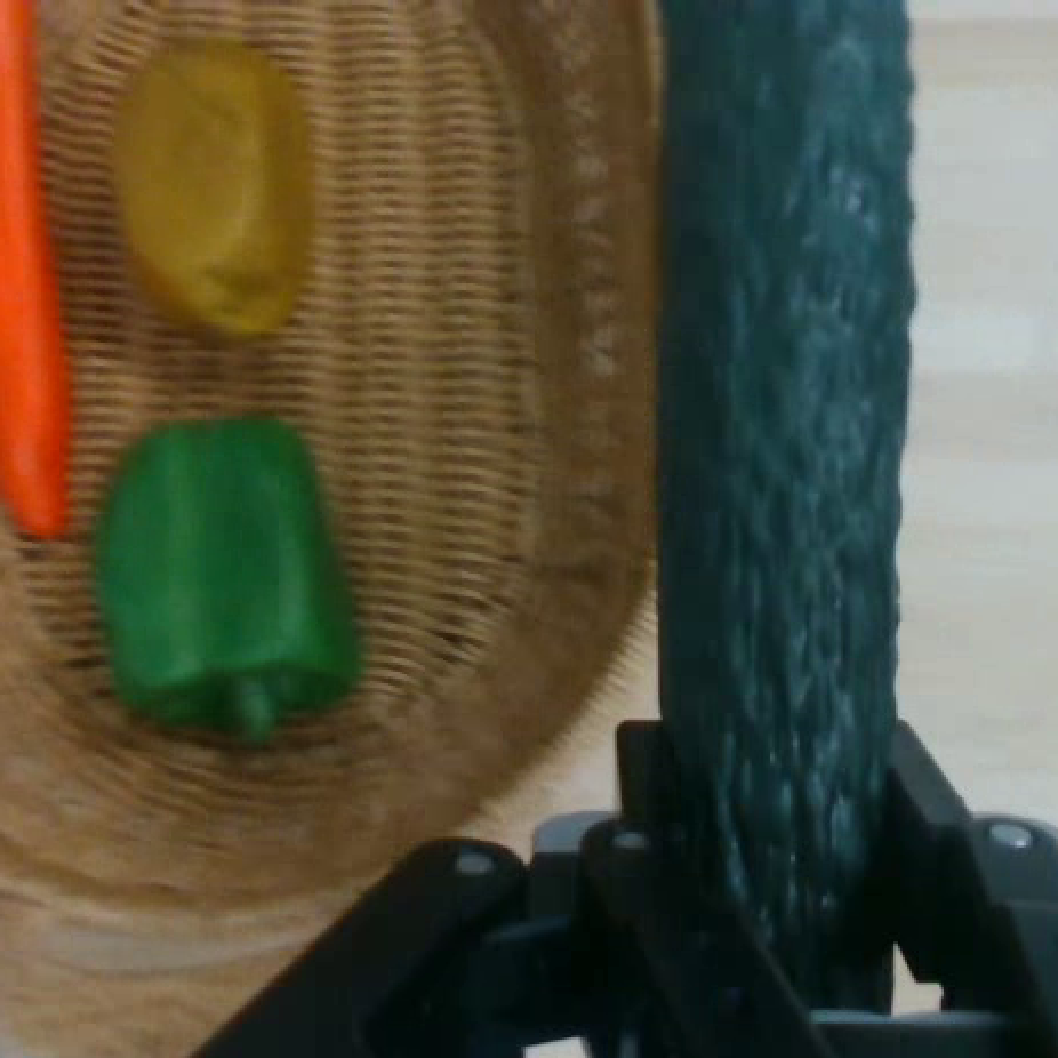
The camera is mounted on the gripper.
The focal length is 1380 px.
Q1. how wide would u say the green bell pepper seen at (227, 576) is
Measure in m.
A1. That'd be about 0.065 m.

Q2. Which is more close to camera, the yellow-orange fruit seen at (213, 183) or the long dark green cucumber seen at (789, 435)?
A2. Should be the long dark green cucumber.

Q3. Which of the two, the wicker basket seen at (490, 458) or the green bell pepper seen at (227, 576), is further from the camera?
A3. The wicker basket is farther.

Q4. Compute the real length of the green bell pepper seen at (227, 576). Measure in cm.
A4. Probably 9.2 cm.

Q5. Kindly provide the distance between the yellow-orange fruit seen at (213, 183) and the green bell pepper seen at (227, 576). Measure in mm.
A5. About 116 mm apart.

